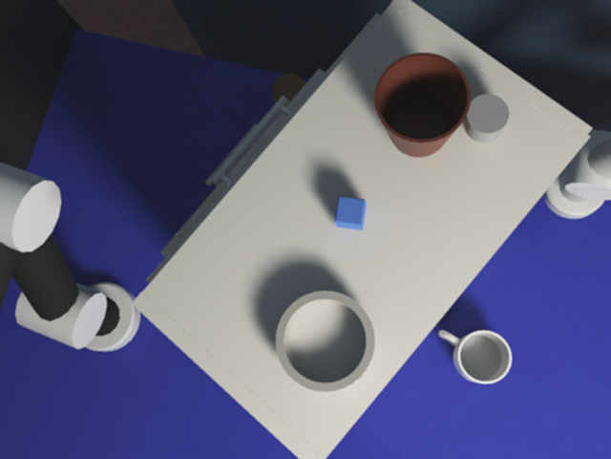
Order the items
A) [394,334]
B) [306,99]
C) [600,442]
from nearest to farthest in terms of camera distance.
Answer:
[394,334] → [306,99] → [600,442]

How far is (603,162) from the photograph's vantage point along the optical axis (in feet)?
3.190

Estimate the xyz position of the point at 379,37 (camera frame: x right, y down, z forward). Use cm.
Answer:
(7.6, -19.7, 71.3)

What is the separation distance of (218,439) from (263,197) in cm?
63.3

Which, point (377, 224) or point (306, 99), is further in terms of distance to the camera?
point (306, 99)

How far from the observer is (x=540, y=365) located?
1.142 m

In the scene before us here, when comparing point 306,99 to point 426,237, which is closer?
point 426,237

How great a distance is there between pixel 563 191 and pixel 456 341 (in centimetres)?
30.7

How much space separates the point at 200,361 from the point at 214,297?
0.207ft

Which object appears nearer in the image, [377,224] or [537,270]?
[377,224]

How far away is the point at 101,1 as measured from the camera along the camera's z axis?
240.7cm

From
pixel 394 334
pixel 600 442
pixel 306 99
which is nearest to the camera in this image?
pixel 394 334

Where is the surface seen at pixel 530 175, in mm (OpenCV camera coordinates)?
(216, -52, 667)

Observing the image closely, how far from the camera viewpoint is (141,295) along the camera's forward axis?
692 mm

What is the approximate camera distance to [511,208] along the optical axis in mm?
663

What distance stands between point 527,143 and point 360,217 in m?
0.180

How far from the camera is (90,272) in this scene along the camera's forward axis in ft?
4.167

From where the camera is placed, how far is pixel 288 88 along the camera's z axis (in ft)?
3.780

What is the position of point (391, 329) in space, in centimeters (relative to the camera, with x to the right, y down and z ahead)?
(8.2, 9.4, 65.5)

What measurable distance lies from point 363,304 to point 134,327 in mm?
665

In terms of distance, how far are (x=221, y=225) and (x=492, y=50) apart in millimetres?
1091

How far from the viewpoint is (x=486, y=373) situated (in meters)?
1.146

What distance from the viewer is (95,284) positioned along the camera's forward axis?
1.230m
